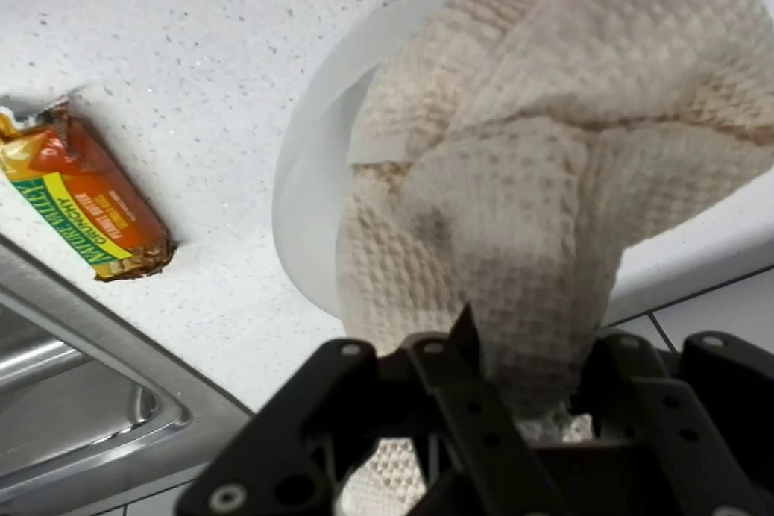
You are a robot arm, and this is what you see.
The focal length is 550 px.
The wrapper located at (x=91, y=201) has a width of 1.7 inches.
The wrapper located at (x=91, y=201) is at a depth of 10.3 inches.
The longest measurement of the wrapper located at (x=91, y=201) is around 4.2 inches.
